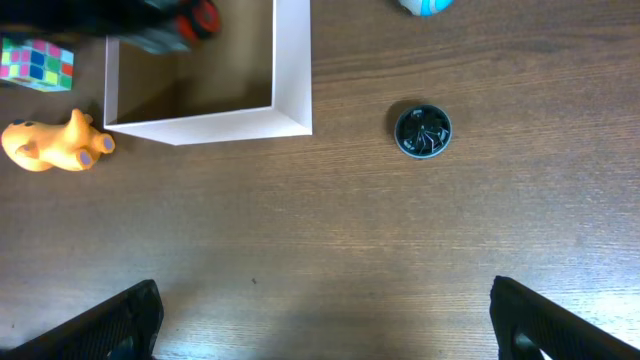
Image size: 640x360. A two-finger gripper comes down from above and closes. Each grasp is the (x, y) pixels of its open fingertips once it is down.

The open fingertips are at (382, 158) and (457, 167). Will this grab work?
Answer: No

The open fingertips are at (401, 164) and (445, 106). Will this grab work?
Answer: Yes

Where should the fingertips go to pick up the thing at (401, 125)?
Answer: [[385, 132], [460, 136]]

